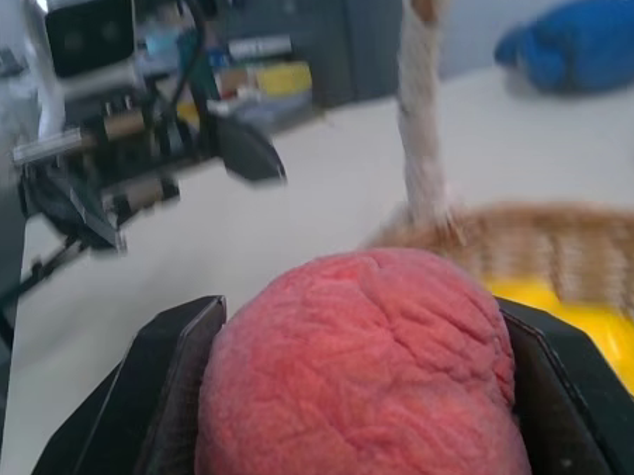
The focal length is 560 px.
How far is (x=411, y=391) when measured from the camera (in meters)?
0.066

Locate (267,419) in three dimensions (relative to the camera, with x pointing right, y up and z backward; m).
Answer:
(-0.006, -0.022, -0.064)

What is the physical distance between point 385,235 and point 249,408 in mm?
210

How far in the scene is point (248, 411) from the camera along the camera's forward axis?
6.6cm

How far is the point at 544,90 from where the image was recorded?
2.209ft

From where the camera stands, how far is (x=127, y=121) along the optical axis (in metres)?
0.266

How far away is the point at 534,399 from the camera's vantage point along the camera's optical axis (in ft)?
0.235

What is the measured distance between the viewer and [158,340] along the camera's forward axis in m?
0.074

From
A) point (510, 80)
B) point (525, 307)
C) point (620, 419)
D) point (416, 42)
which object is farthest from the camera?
point (510, 80)

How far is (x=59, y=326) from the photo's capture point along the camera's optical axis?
0.431 metres

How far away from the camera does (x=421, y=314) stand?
73mm

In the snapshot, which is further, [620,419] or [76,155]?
[76,155]

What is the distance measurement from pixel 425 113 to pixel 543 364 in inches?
6.96

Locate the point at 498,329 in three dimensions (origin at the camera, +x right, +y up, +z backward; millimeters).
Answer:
(25, -13, -78)

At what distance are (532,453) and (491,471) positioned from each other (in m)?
0.011

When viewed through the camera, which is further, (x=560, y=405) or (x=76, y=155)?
(x=76, y=155)

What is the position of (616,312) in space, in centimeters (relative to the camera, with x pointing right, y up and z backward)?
(15.3, -3.9, -28.4)

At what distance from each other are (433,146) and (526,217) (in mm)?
68

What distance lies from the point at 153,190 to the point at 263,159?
0.192 ft

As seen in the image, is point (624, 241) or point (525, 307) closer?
point (525, 307)

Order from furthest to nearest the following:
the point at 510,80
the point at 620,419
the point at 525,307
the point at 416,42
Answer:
1. the point at 510,80
2. the point at 416,42
3. the point at 525,307
4. the point at 620,419

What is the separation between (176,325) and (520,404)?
0.162ft

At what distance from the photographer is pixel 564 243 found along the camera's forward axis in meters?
0.285
